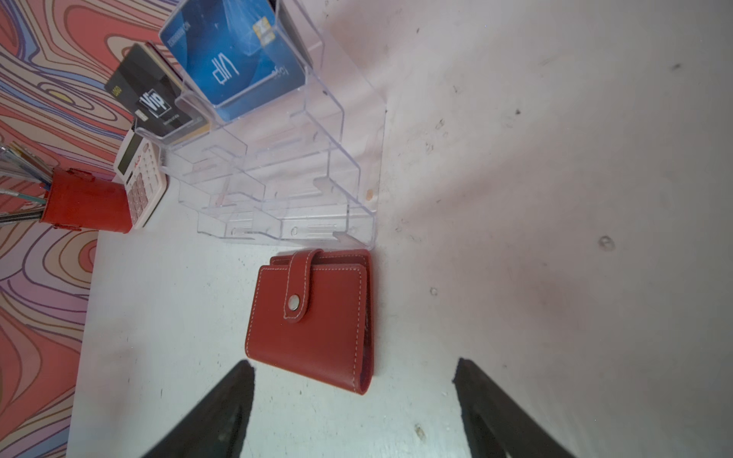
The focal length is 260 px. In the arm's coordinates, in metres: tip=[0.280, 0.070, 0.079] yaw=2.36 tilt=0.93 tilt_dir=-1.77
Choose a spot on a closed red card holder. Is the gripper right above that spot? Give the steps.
Closed red card holder: pixel (313, 320)
Spot straight below the gripper: (419, 348)
Gap right in the image ≈ -0.066 m
Gap up in the image ≈ 0.013 m
Image right, in the arm's axes = (cos(yaw), sin(yaw)) = (cos(2.36), sin(2.36)) = (-0.710, 0.704)
Image up, in the arm's axes = (-sin(yaw), cos(yaw)) = (-0.704, -0.710)
Move = gap right * image right + gap up * image up = -0.066 * (-0.710, 0.704) + 0.013 * (-0.704, -0.710) = (0.038, -0.056) m
New position = tip + move = (0.280, 0.070) + (0.038, -0.056) = (0.318, 0.014) m
Distance to move = sqrt(0.038^2 + (-0.056)^2) = 0.068 m
Lined up (within 0.02 m)? 0.068 >= 0.02, so no
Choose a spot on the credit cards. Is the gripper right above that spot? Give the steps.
Credit cards: pixel (234, 60)
Spot straight below the gripper: (419, 348)
Gap right in the image ≈ -0.060 m
Gap up in the image ≈ 0.148 m
Image right, in the arm's axes = (cos(yaw), sin(yaw)) = (cos(2.36), sin(2.36)) = (-0.710, 0.704)
Image up, in the arm's axes = (-sin(yaw), cos(yaw)) = (-0.704, -0.710)
Move = gap right * image right + gap up * image up = -0.060 * (-0.710, 0.704) + 0.148 * (-0.704, -0.710) = (-0.062, -0.147) m
New position = tip + move = (0.280, 0.070) + (-0.062, -0.147) = (0.218, -0.077) m
Distance to move = sqrt((-0.062)^2 + (-0.147)^2) = 0.160 m
Lined up (within 0.02 m)? 0.160 >= 0.02, so no
